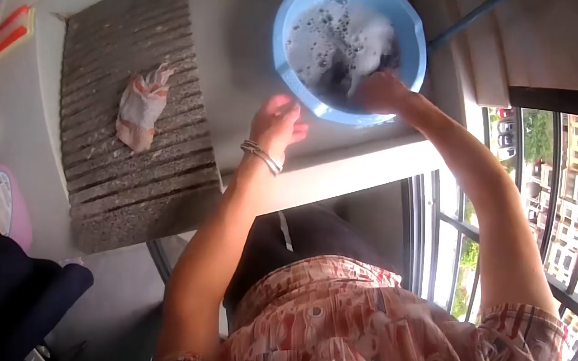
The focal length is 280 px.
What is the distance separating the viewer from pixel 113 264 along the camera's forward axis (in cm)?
124.7

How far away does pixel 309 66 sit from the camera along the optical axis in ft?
1.56

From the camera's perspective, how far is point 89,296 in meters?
1.22

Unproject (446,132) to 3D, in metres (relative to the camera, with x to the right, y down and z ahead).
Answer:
(0.212, -0.066, 0.327)

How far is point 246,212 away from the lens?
32.9 cm

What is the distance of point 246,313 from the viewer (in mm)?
379

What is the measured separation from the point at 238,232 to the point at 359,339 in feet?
0.61

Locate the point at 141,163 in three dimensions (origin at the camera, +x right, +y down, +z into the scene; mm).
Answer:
(-225, -28, 383)

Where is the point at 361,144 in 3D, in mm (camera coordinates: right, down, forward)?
(144, -72, 534)

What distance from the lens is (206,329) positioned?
0.25 meters

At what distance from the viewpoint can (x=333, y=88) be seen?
478mm

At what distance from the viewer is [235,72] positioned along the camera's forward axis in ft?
1.63

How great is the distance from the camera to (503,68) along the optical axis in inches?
13.58
